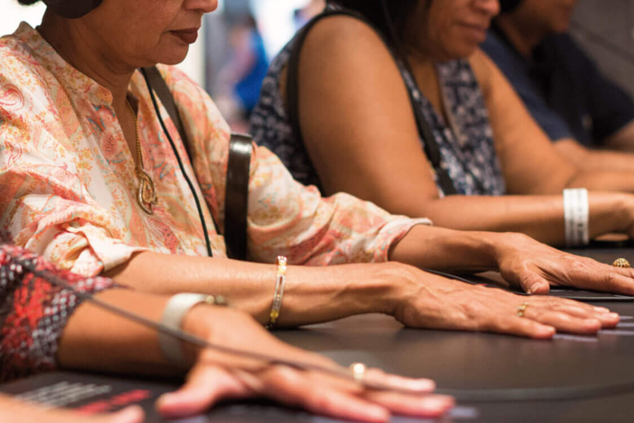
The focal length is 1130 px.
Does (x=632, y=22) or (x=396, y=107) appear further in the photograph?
(x=632, y=22)

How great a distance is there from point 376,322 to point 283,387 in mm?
410

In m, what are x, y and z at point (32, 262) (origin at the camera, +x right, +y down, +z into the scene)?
(-0.28, 0.05, 1.11)

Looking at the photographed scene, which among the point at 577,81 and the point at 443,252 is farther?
the point at 577,81

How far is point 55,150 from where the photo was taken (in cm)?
129

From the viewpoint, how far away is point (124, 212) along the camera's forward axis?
144 centimetres

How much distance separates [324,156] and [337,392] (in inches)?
39.3

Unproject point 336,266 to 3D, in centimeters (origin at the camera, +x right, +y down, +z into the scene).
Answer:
(2, 6, 133)

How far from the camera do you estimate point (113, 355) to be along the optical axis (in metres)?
1.04

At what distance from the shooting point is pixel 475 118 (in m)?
2.26

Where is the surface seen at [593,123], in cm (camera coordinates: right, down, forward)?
(75, -24, 309)

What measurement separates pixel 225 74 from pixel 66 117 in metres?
3.20

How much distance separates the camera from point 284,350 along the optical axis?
989 mm

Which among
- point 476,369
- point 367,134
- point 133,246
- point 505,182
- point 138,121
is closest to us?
point 476,369

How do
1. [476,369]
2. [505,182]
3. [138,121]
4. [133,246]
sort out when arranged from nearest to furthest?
[476,369] → [133,246] → [138,121] → [505,182]

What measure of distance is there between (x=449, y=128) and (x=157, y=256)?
1.02 meters

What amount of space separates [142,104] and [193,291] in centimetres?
44

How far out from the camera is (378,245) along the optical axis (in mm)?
1640

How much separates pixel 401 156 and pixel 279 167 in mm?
266

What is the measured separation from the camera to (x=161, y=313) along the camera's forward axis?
103 centimetres

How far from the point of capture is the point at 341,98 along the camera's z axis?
1860 millimetres

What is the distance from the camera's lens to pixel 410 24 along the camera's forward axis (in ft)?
6.82

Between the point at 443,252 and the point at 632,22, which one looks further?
the point at 632,22
